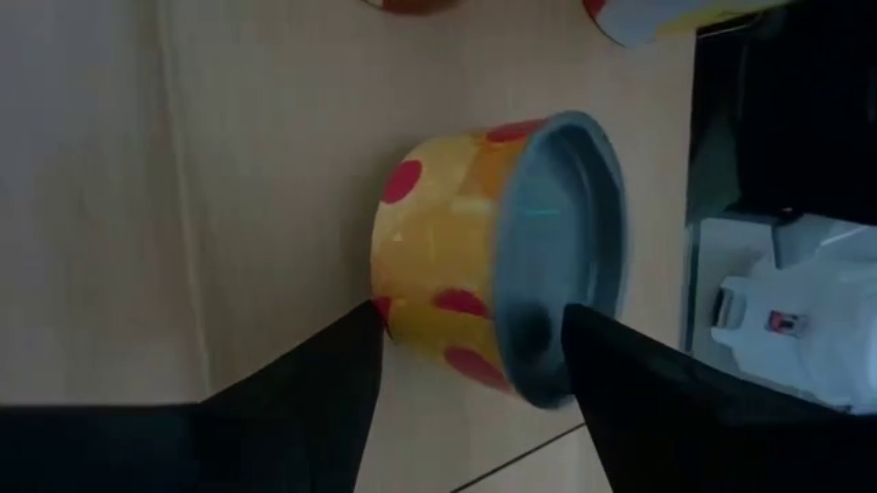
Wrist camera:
Up or down, and how much, to bring the fingers in line with the can seen at column 500, row 233 in the wrist camera picture in m? Use signs: + is down. -0.03
